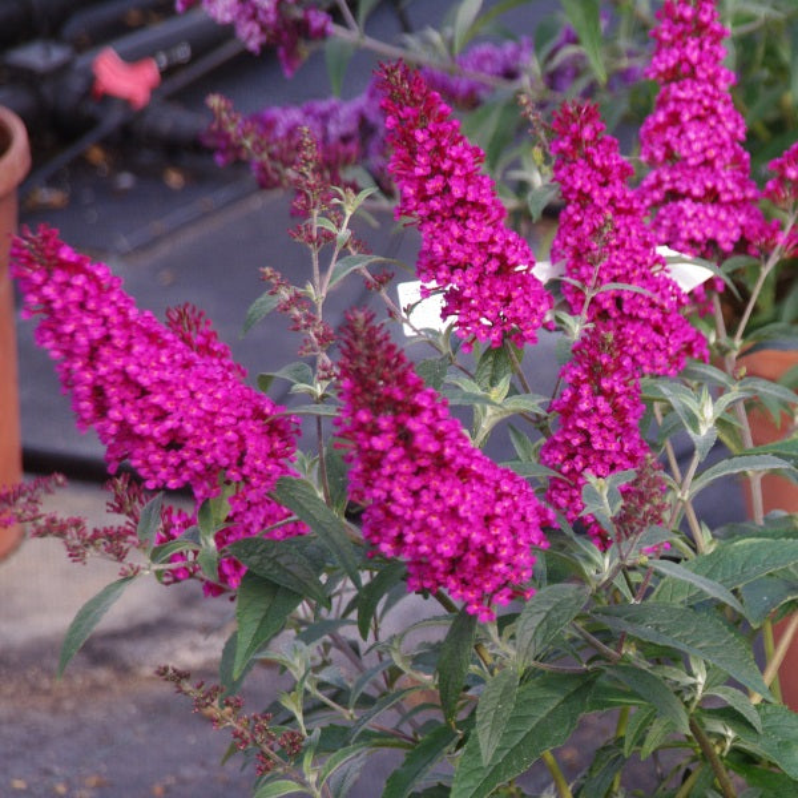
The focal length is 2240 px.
> How far would I have to move to get from pixel (466, 317) to the elongated lance-shaped leaf located at (688, 636) in a straight line? Tell me briefly.
18.1 cm or so.
> Need depth of the elongated lance-shaped leaf located at (688, 636) from the camera. Tell me briefly.
Around 99.0 cm.
> depth from camera for pixel (690, 234)
Answer in a sentence.
It's about 117.7 cm away.
> Estimate the camera's range to pixel (299, 491). Tell me briefly.
Close to 101.8 cm.
> Pixel (718, 108): less than 62 cm from camera?
No.
> How far away does pixel (466, 317) sit from the point where this was shot? Answer in a sentence.
Pixel (466, 317) sits about 104.7 cm away.
